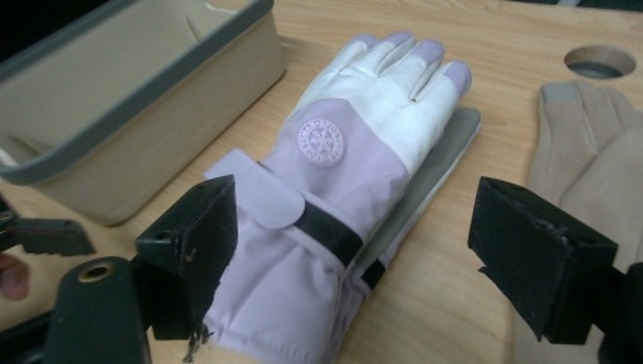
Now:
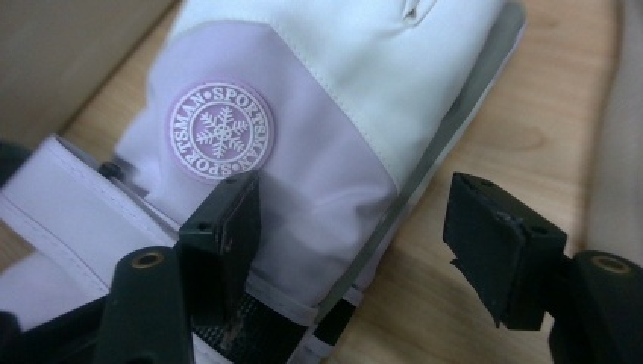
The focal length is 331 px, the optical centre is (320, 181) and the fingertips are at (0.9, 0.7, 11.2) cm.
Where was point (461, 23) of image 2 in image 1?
[436, 104]
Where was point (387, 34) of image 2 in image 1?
[402, 107]
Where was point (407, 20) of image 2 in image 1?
[411, 102]
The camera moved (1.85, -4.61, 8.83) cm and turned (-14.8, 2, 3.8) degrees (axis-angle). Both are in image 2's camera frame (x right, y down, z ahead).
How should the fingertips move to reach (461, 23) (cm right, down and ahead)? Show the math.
Same point in image 1: (436, 104)
Lens distortion: too large to triangulate
Depth by eye ≈ 10.7 cm
Right of the camera = (x - centre x) · depth / focal length = (461 - 320) · 10.7 / 331 = 4.6 cm
Down from the camera = (y - centre y) · depth / focal length = (23 - 181) · 10.7 / 331 = -5.1 cm
From the fingertips = (right, down, depth) - fingertips = (4.6, -5.1, 10.7) - (0.9, 0.7, 11.2) = (3.7, -5.8, -0.5) cm
Between the fingers? no
